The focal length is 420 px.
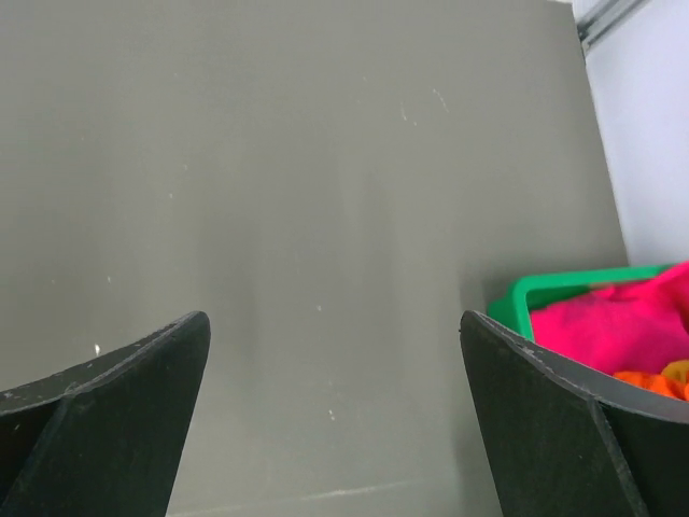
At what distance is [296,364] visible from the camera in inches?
13.32

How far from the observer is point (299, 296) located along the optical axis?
352 mm

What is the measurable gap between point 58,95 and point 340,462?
369 millimetres

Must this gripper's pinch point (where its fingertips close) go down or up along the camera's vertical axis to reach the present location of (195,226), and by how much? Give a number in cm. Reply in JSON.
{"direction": "up", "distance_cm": 4.9}

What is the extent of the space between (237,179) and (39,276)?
0.163 metres

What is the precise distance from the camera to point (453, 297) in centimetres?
39.0

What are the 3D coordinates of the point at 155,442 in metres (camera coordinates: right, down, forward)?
(-0.048, 0.045, 0.105)

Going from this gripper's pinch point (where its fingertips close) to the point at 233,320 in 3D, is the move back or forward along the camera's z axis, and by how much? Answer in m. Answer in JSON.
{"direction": "forward", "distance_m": 0.184}

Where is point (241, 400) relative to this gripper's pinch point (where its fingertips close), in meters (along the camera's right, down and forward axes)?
(-0.075, 0.085, 0.172)

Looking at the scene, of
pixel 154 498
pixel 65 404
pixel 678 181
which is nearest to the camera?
pixel 65 404

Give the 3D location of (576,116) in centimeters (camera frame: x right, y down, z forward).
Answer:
(27.1, -17.0, 48.8)

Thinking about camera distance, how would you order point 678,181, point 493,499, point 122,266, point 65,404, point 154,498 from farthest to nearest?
point 678,181 > point 493,499 > point 122,266 > point 154,498 > point 65,404

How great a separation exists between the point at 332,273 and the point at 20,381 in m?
0.237

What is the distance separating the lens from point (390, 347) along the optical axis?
1.190 feet

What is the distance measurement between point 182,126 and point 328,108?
0.133 meters

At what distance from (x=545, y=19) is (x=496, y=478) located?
1.864ft

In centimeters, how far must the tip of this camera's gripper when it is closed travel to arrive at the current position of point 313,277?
21.1

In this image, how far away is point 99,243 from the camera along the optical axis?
319 mm

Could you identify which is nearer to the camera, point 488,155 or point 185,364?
point 185,364

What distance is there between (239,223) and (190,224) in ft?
0.128

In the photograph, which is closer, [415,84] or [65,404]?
[65,404]

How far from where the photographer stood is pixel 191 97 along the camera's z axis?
1.194 ft

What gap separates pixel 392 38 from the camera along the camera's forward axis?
1.436 feet

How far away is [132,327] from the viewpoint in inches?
12.28

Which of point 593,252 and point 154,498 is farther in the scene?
point 593,252

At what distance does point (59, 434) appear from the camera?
0.228ft

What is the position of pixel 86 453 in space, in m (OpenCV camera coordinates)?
(-0.048, 0.035, 0.077)
